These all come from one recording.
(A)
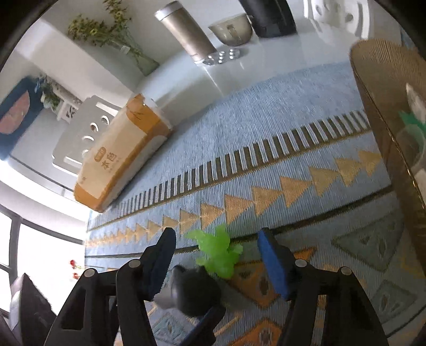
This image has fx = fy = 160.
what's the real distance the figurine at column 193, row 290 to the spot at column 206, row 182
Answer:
Approximately 103 millimetres.
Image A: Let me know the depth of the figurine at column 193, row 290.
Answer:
Approximately 97 millimetres.
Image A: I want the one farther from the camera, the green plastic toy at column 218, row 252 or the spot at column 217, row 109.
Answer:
The spot at column 217, row 109.
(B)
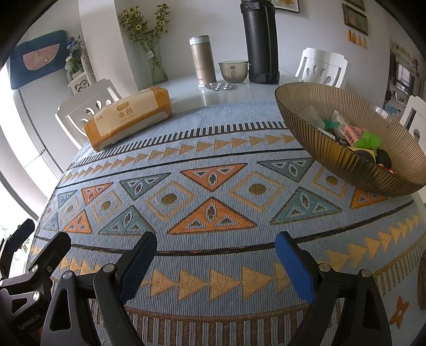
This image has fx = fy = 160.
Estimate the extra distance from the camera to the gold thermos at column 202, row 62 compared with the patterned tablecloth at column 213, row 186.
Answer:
Approximately 243 millimetres.
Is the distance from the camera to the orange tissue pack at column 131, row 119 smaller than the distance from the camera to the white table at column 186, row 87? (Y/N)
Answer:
Y.
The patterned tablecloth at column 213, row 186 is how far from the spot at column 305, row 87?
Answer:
Approximately 244 millimetres.
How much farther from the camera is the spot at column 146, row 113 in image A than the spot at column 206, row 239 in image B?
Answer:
37 millimetres.
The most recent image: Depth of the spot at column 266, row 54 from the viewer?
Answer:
Approximately 362 millimetres.
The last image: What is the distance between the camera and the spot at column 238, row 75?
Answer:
Approximately 447 millimetres.
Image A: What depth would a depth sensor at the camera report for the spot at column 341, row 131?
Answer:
Approximately 113 millimetres.
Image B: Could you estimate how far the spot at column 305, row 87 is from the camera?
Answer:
Approximately 220 millimetres.
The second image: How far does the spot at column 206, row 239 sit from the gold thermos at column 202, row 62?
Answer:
Approximately 548 millimetres.
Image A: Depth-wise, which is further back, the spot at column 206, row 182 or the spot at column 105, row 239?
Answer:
The spot at column 105, row 239.
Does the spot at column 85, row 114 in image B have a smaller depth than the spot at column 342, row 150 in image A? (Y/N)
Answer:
N.
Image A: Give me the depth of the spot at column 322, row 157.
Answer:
Approximately 117 millimetres.
